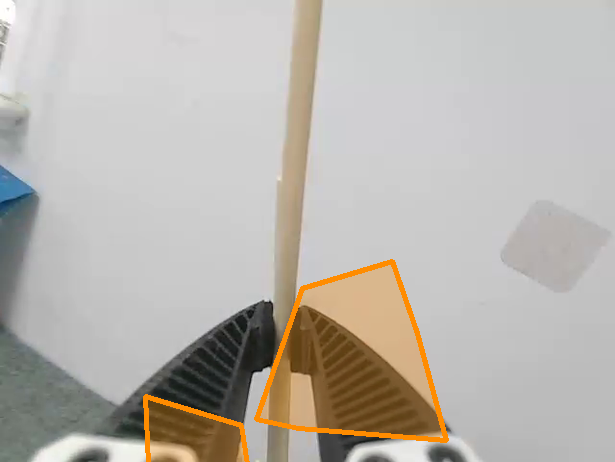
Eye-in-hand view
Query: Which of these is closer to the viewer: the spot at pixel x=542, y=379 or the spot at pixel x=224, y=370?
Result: spot at pixel x=224, y=370
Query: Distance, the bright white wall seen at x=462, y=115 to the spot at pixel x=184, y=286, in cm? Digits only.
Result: 30.1
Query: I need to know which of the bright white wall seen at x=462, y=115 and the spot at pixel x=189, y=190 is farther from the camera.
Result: spot at pixel x=189, y=190
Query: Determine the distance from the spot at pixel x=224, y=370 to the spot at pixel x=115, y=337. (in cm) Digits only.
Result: 43.0
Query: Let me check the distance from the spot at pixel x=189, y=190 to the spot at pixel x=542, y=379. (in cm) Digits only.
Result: 34.7
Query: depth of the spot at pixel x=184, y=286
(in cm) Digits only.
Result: 43.4
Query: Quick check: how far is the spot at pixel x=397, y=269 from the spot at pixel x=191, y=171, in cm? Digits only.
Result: 21.4
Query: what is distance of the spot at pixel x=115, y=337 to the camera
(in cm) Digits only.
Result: 47.1
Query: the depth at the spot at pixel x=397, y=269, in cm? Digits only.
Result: 36.6
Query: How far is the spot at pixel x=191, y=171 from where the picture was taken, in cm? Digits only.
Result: 41.6
